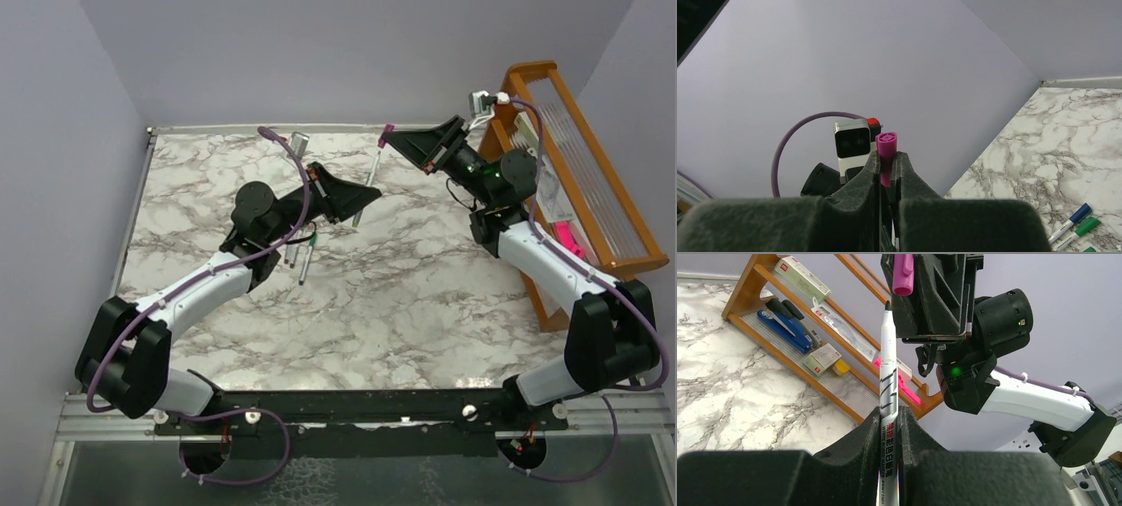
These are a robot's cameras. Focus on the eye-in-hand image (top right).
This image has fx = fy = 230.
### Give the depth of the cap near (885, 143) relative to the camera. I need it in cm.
Somewhere near 13 centimetres.

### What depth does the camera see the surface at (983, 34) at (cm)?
Maybe 76 centimetres.

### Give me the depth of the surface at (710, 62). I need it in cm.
Roughly 68 centimetres.

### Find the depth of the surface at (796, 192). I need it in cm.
Maybe 77 centimetres.

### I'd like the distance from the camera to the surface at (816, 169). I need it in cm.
Depth: 33 centimetres.

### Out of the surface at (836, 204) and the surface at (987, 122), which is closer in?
The surface at (836, 204) is closer to the camera.

